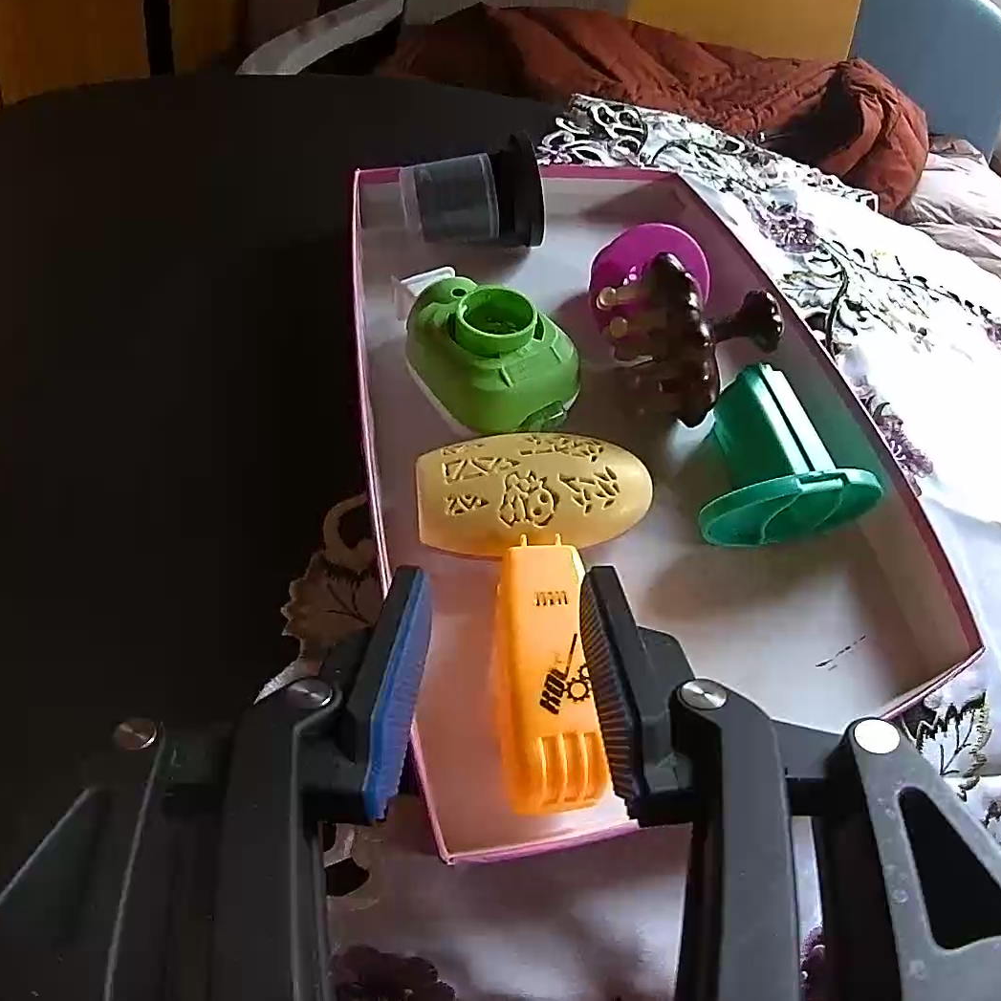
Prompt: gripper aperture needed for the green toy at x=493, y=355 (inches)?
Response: 1.8

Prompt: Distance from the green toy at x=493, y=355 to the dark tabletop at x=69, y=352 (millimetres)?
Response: 202

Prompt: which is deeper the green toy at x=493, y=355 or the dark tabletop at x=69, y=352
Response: dark tabletop

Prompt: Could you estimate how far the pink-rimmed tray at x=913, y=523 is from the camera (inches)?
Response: 7.0

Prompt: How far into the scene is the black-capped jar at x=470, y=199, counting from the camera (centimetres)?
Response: 25.4

